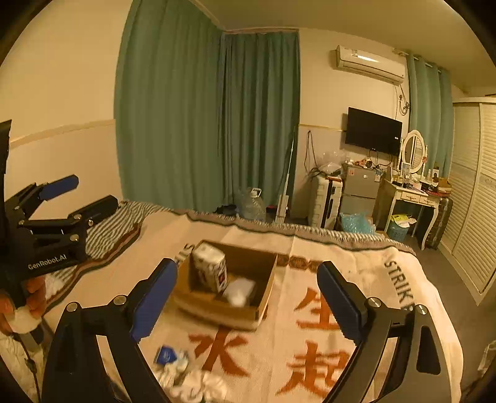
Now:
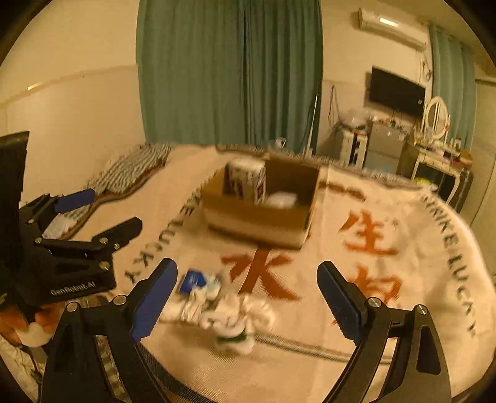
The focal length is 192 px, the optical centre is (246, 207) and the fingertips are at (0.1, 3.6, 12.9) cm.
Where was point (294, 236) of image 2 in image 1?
[247, 323]
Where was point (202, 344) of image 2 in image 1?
[175, 399]
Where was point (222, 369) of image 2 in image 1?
out of view
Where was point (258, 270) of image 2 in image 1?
[218, 349]
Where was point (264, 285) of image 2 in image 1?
[222, 363]
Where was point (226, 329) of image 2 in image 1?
[189, 399]
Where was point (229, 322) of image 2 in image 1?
[192, 393]
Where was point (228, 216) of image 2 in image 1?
[193, 305]
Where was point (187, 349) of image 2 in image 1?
out of view
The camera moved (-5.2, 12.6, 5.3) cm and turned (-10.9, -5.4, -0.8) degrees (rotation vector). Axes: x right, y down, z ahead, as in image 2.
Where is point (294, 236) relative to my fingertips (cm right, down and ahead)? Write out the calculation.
Match in image 1: (247, 323)
Lens distortion: too large to triangulate
Estimated depth ≈ 34.4 cm
Right of the camera = (x - centre x) · depth / focal length = (294 - 246) · 34.4 / 192 = 8.6 cm
Down from the camera = (y - centre y) · depth / focal length = (236 - 207) · 34.4 / 192 = 5.2 cm
From the fingertips = (right, down, depth) - fingertips = (8.6, 5.2, 34.4) - (0.1, 3.6, 12.9) = (8.5, 1.6, 21.5) cm
Would the fingertips close on that exact spot? no
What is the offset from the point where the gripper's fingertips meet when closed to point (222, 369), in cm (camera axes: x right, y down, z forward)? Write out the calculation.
Match in image 1: out of view, so can't triangulate
Estimated depth ≈ 17.5 cm
Right of the camera ≈ -3.1 cm
Down from the camera ≈ 20.3 cm
From the fingertips = (right, down, depth) - fingertips = (-3.1, 20.3, 17.5) - (0.1, 3.6, 12.9) = (-3.2, 16.7, 4.6) cm
Would the fingertips close on that exact spot? no
